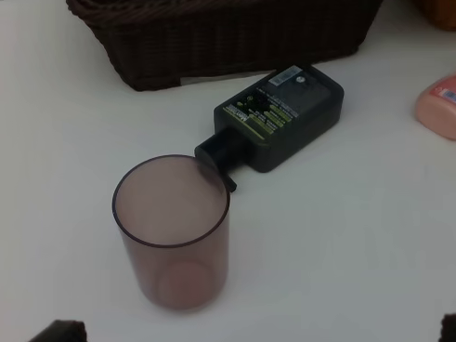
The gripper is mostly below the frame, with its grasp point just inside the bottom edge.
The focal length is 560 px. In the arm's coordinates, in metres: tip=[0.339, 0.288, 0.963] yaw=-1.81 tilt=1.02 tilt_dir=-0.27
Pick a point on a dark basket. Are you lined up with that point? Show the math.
Dark basket: pixel (168, 27)
Where the gripper would land, going straight down: below the image
Offset right in the image ~ -0.056 m
Offset up in the image ~ 0.338 m
Image right, in the arm's axes = (cos(yaw), sin(yaw)) = (cos(-1.81), sin(-1.81)) = (-0.237, -0.972)
Image up, in the arm's axes = (-sin(yaw), cos(yaw)) = (0.972, -0.237)
Move = offset right * image right + offset up * image up = -0.056 * (-0.237, -0.972) + 0.338 * (0.972, -0.237) = (0.342, -0.026) m
New position = tip + move = (0.339, 0.288) + (0.342, -0.026) = (0.681, 0.262) m
Length of the move = sqrt(0.342**2 + (-0.026)**2) = 0.343 m
Lined up (within 0.02 m)? 0.343 >= 0.02, so no
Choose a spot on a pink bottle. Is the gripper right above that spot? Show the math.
Pink bottle: pixel (452, 107)
Where the gripper would land, going straight down: below the image
Offset right in the image ~ 0.183 m
Offset up in the image ~ 0.289 m
Image right, in the arm's axes = (cos(yaw), sin(yaw)) = (cos(-1.81), sin(-1.81)) = (-0.237, -0.972)
Image up, in the arm's axes = (-sin(yaw), cos(yaw)) = (0.972, -0.237)
Move = offset right * image right + offset up * image up = 0.183 * (-0.237, -0.972) + 0.289 * (0.972, -0.237) = (0.238, -0.246) m
New position = tip + move = (0.339, 0.288) + (0.238, -0.246) = (0.577, 0.042) m
Length of the move = sqrt(0.238**2 + (-0.246)**2) = 0.342 m
Lined up (within 0.02 m)? 0.342 >= 0.02, so no
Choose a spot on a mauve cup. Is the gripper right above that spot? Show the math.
Mauve cup: pixel (170, 206)
Where the gripper would land, going straight down: below the image
Offset right in the image ~ -0.044 m
Offset up in the image ~ 0.167 m
Image right, in the arm's axes = (cos(yaw), sin(yaw)) = (cos(-1.81), sin(-1.81)) = (-0.237, -0.972)
Image up, in the arm's axes = (-sin(yaw), cos(yaw)) = (0.972, -0.237)
Move = offset right * image right + offset up * image up = -0.044 * (-0.237, -0.972) + 0.167 * (0.972, -0.237) = (0.173, 0.003) m
New position = tip + move = (0.339, 0.288) + (0.173, 0.003) = (0.512, 0.291) m
Length of the move = sqrt(0.173**2 + 0.003**2) = 0.173 m
Lined up (within 0.02 m)? 0.173 >= 0.02, so no
